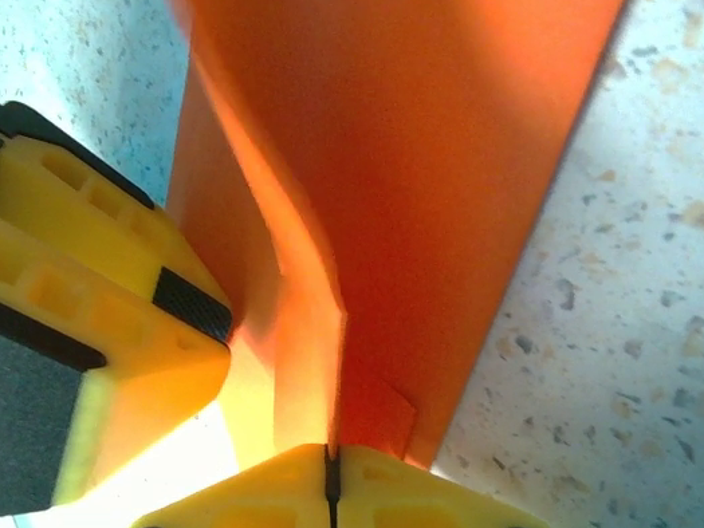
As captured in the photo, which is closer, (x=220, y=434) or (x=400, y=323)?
(x=400, y=323)

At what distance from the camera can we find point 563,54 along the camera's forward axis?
0.075m

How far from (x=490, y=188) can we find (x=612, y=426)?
40mm

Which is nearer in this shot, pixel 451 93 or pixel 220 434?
pixel 451 93

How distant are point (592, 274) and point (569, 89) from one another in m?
0.026

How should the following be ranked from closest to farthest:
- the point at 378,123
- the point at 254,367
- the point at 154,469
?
the point at 378,123 < the point at 254,367 < the point at 154,469

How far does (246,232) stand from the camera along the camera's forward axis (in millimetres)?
124

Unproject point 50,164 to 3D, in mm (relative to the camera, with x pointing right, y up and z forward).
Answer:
(-67, 22, 114)

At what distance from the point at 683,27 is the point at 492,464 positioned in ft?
0.229

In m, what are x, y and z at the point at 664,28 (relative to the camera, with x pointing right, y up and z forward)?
(0.039, 0.030, 0.068)

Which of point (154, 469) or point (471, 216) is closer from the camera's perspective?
point (471, 216)

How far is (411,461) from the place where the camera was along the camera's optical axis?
101 millimetres

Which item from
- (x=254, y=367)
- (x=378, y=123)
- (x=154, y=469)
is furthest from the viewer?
(x=154, y=469)

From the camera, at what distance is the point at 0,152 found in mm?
101

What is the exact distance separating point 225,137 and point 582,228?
82mm

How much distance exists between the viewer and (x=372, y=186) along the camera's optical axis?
0.323 feet

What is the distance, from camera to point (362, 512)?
66mm

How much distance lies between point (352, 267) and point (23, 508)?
0.075 m

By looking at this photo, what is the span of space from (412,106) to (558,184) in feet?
0.092

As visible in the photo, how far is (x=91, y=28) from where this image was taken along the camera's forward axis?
0.159 meters

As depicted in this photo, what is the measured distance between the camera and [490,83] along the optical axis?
3.22 inches

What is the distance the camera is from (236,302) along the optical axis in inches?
5.08

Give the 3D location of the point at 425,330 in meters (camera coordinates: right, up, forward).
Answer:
(0.013, -0.012, 0.095)
